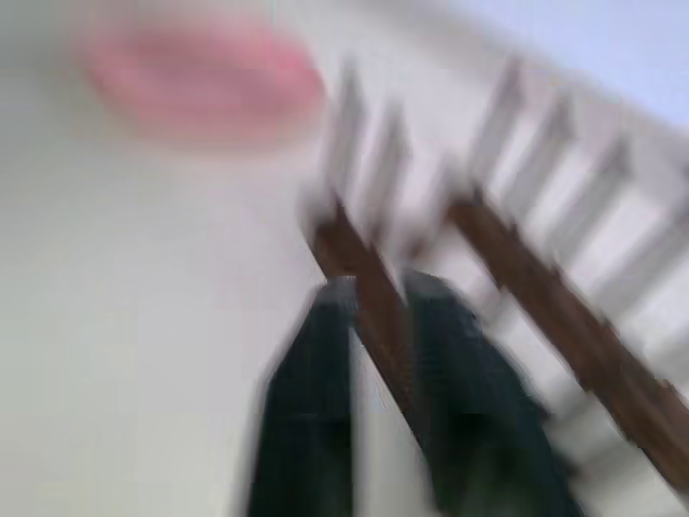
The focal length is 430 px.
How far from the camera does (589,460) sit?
0.190m

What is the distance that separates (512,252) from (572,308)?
33 mm

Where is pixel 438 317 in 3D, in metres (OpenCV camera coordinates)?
(0.017, 0.010, 0.075)

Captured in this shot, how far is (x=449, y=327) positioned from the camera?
0.237ft

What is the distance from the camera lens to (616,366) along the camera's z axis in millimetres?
162

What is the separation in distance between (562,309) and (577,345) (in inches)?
0.59

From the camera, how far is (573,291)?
181 mm

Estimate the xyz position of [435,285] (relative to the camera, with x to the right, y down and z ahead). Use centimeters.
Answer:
(1.9, 0.5, 8.4)

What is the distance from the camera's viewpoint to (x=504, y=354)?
70 mm

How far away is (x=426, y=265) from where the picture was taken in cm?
25.8

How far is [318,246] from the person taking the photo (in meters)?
0.241

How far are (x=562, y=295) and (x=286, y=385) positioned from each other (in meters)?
0.152

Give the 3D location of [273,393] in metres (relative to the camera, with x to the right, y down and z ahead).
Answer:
(-0.010, 0.021, 0.065)

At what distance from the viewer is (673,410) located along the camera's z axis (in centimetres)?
15.7

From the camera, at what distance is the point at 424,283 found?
8.5 cm
